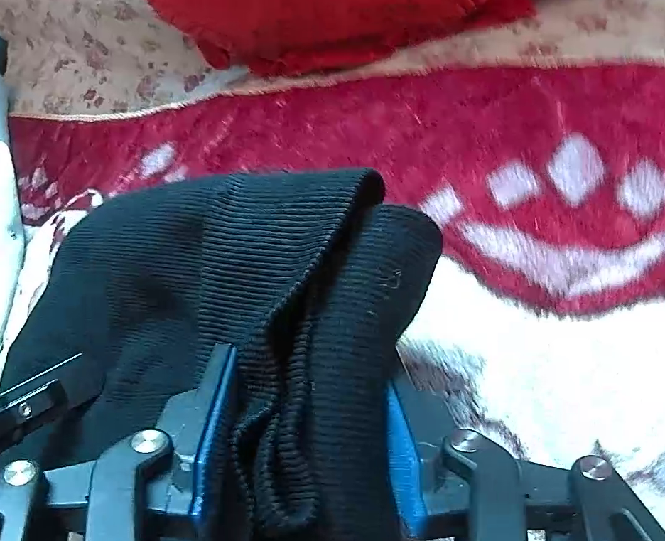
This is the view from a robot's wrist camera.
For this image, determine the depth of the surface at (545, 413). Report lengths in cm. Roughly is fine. Roughly 12 centimeters from the viewpoint.
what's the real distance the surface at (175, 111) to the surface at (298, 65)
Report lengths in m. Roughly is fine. ~0.12 meters
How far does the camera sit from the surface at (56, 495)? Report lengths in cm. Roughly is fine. Roughly 6 centimeters from the viewpoint.
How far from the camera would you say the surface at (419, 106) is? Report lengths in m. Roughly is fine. 0.21 meters.
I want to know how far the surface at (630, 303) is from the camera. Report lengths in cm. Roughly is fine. The surface at (630, 303) sits about 12 centimeters away.
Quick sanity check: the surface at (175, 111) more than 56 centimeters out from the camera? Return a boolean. false
